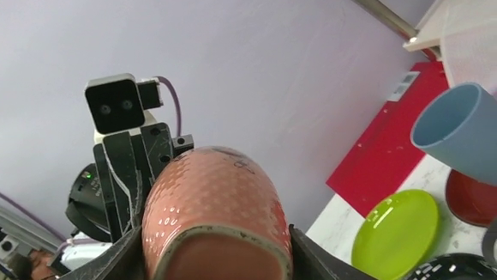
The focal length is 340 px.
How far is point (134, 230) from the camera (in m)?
0.138
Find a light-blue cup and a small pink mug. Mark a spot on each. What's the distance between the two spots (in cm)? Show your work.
Light-blue cup: pixel (467, 150), depth ≈ 32.2 cm
Small pink mug: pixel (218, 246), depth ≈ 10.9 cm
Difference across the image ≈ 24.7 cm
Depth difference = 32.2 - 10.9 = 21.3 cm
Distance = sqrt(difference across the image^2 + depth difference^2) = sqrt(24.7^2 + 21.3^2) = 32.6 cm
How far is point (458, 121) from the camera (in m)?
0.374
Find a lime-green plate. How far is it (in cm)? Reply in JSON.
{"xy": [397, 234], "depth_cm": 47.1}
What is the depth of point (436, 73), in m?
0.614
